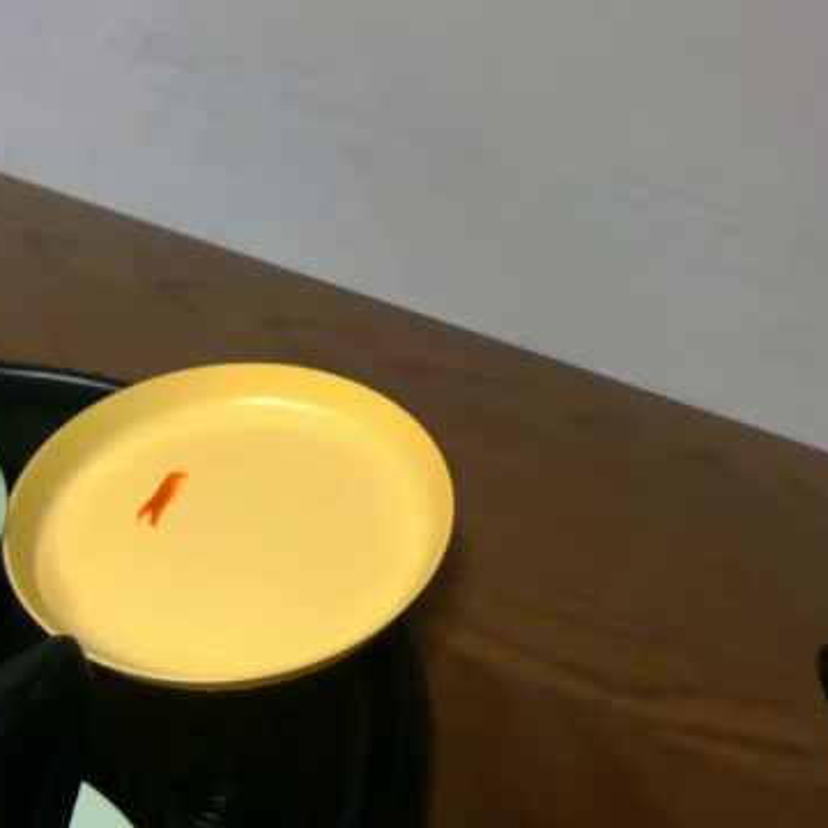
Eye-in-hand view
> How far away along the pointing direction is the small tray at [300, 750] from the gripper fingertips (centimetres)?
Roughly 11.6 cm.
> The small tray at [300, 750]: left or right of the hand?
I'm going with left.
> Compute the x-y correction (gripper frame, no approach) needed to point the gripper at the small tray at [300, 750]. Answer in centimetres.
Move 5.0 cm to the left and 14.6 cm down.
